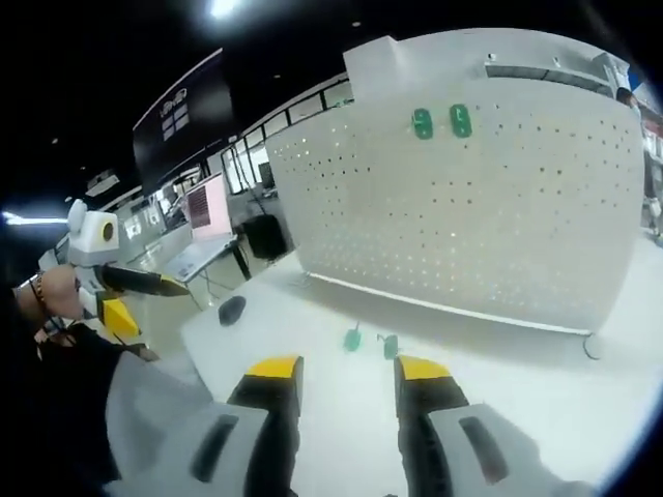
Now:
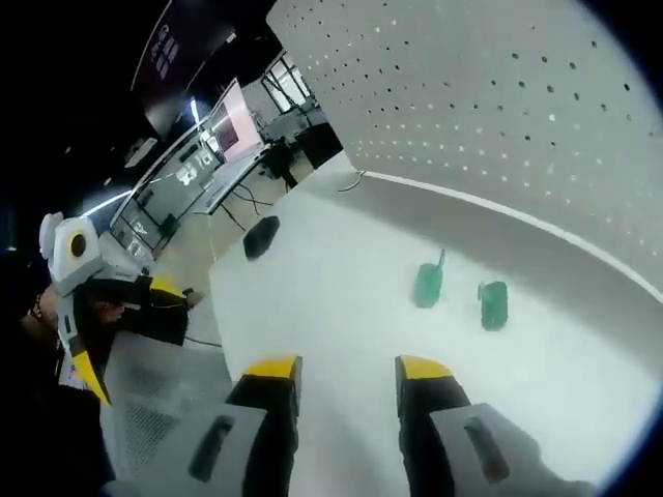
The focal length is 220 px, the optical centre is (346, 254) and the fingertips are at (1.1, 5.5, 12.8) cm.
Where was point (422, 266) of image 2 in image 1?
[350, 333]
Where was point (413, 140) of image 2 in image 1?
[351, 248]
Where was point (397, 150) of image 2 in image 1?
[337, 257]
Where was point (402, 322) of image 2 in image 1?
[338, 370]
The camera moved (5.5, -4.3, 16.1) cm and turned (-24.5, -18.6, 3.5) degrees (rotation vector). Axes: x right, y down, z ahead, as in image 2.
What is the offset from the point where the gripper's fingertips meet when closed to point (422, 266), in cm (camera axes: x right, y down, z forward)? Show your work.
In image 1: (350, 333)
Lens distortion: too large to triangulate
Depth by eye ≈ 21.4 cm
Right of the camera ≈ 7.8 cm
Down from the camera ≈ 1.2 cm
From the fingertips = (right, down, depth) - fingertips = (7.8, 1.2, 21.4) - (1.1, 5.5, 12.8) = (6.7, -4.3, 8.6) cm
Between the fingers? no
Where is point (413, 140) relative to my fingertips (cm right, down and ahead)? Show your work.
In image 1: (351, 248)
Lens distortion: too large to triangulate
Depth by eye ≈ 24.0 cm
Right of the camera ≈ 8.5 cm
Down from the camera ≈ -14.3 cm
From the fingertips = (right, down, depth) - fingertips = (8.5, -14.3, 24.0) - (1.1, 5.5, 12.8) = (7.4, -19.8, 11.2) cm
Between the fingers? no
